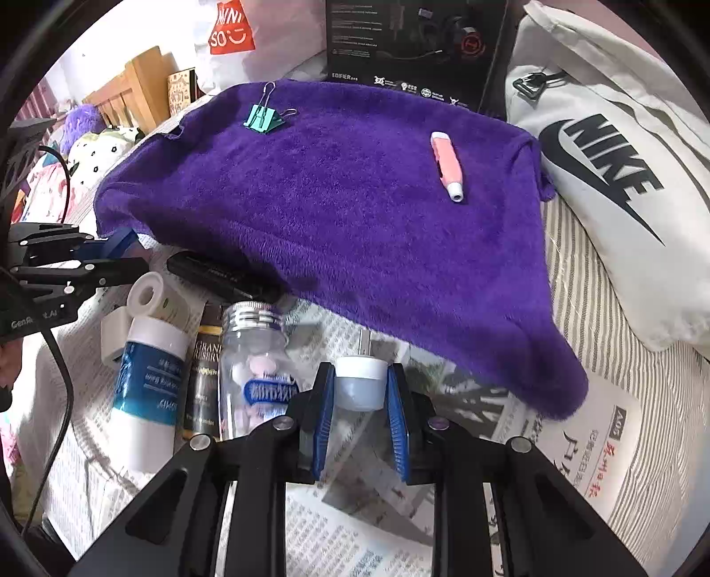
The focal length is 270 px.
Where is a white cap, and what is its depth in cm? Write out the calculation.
Position in the image: (360, 384)
Opposite edges: (361, 354), (361, 412)
Apparent span = 412 - 354 = 58 px
Actual span ≈ 2.5 cm
Distance from the camera = focal length × actual span / apparent span = 270 × 2.5 / 58 = 11.6 cm
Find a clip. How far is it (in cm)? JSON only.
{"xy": [262, 117], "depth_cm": 21.0}
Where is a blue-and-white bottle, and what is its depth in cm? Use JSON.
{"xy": [149, 390], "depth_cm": 9.0}
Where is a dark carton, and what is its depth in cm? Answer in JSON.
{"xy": [207, 368], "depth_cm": 11.7}
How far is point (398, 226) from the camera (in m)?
0.164
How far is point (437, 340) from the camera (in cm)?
11.7
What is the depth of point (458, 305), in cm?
10.4
